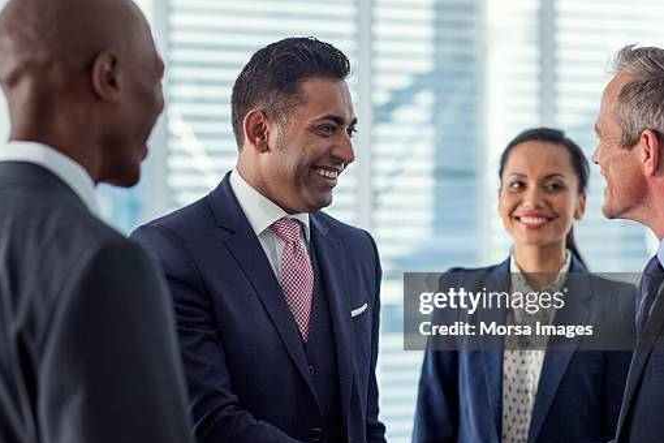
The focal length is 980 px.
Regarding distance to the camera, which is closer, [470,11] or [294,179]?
[294,179]

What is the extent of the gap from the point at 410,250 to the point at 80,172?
3.78 metres

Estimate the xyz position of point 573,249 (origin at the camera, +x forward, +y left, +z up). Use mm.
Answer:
(3023, -747, -87)

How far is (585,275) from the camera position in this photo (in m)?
2.82

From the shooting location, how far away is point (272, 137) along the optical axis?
2.25m

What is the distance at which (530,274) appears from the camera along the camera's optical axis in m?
2.85

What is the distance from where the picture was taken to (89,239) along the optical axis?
3.34 ft

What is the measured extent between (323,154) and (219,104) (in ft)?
7.91

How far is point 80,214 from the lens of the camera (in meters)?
1.06

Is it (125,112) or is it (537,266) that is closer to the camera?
(125,112)

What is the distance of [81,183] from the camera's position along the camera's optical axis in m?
1.13

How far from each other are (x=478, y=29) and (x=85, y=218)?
413cm

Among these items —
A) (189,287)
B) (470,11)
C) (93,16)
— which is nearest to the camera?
(93,16)

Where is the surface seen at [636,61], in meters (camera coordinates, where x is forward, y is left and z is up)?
(2.06, -0.64, 0.34)

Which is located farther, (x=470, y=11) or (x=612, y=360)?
(x=470, y=11)

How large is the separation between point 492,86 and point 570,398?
2627mm

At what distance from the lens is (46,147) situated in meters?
1.13

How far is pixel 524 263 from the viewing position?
9.43ft

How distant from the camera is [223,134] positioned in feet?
15.0

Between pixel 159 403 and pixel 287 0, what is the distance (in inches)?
152

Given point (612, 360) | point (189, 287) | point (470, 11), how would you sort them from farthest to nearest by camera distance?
point (470, 11)
point (612, 360)
point (189, 287)

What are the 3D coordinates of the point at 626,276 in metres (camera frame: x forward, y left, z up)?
(4.80, -1.45, -0.27)

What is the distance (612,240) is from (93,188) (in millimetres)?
4402
